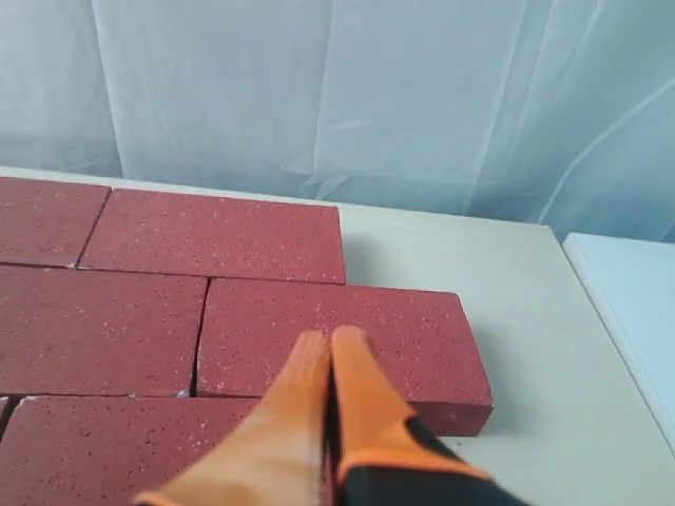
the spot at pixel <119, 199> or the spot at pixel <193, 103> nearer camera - The spot at pixel <119, 199>
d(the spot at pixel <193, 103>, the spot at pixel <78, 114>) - 13.6 cm
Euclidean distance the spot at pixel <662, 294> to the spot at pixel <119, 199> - 61.0 cm
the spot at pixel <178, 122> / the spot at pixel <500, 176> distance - 41.9 cm
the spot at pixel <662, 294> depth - 60.9 cm
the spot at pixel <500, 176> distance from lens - 69.9 cm
